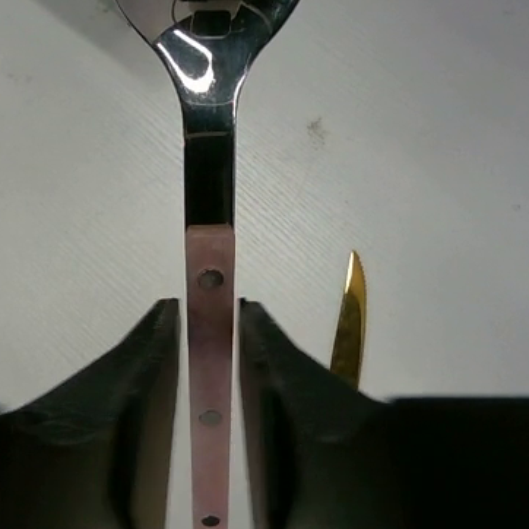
Q: The silver spoon at pixel (206, 22): nearer than 5 cm to the end effector's fingertips?
A: No.
Q: Approach-axis distance from fingertips to the gold knife at pixel (352, 314), please. Tell me briefly.
A: 12.0 cm.
Q: Where does the gold knife at pixel (352, 314) sit, left or right, with respect to the gripper? Tell me briefly.
A: Right, I think.
